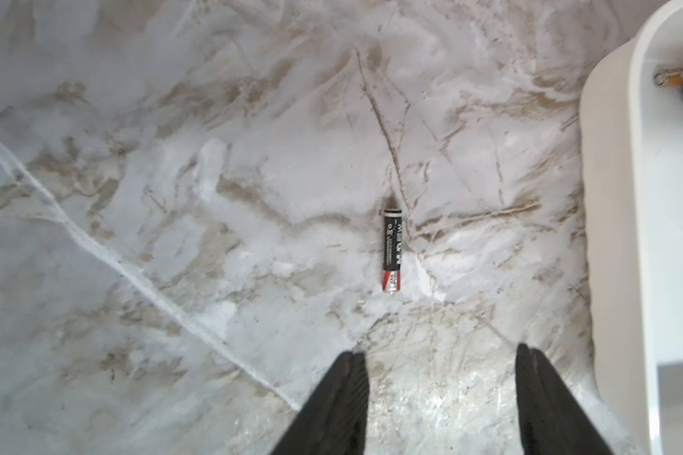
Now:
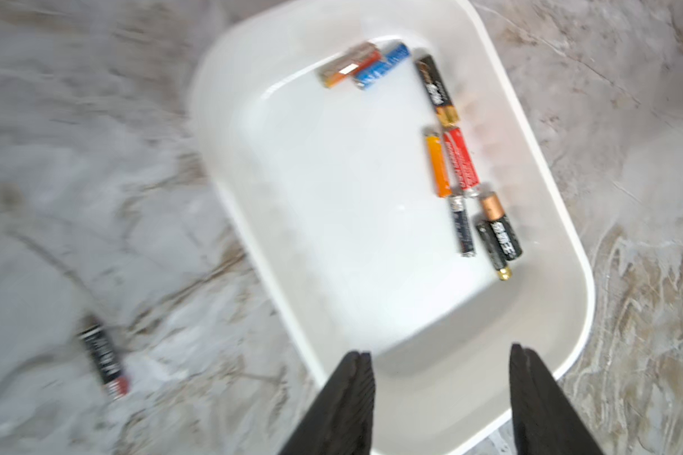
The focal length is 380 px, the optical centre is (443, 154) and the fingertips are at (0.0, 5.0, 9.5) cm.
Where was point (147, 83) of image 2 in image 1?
[515, 10]
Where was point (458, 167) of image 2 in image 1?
out of view
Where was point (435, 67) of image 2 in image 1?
out of view
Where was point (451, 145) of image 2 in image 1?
out of view
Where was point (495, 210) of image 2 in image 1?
out of view
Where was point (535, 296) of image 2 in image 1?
out of view
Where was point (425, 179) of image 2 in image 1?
out of view
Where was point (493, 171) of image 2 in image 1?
out of view
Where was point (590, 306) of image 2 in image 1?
out of view
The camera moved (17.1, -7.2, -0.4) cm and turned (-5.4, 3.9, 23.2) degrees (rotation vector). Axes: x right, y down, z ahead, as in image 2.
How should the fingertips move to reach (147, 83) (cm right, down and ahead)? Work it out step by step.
Same point in image 1: (515, 10)
Lens distortion: small
Without the rotation = (515, 10) rotated by (5.4, -3.9, -23.2) degrees = (420, -43)
Shift in x = 420 - 147 = 273 px
Pixels from centre = 420 - 443 = -23 px
Depth = (focal length · move right - pixels from centre · move ahead) / shift = (380 · 17.1 - (-23) · (-0.4)) / 273 = (6498 - 9.2) / 273 = 6488.8 / 273 = 23.8 cm
Right of the camera ≈ -18.6 cm
Down from the camera ≈ -4.2 cm
From the fingertips = (right, down, depth) - fingertips = (-18.6, -4.2, 23.8) - (0.0, 5.0, 9.5) = (-18.6, -9.2, 14.3) cm
Would closing now pinch that exact spot? no
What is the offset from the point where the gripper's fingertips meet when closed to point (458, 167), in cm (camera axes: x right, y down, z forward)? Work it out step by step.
Same point in image 1: out of view, so can't triangulate
Depth by eye ≈ 27.6 cm
Right of the camera = (x - centre x) · depth / focal length = (458 - 443) · 27.6 / 380 = 1.1 cm
Down from the camera = (y - centre y) · depth / focal length = (167 - 154) · 27.6 / 380 = 0.9 cm
From the fingertips = (right, down, depth) - fingertips = (1.1, 0.9, 27.6) - (0.0, 5.0, 9.5) = (1.1, -4.1, 18.1) cm
Would closing now pinch that exact spot? no
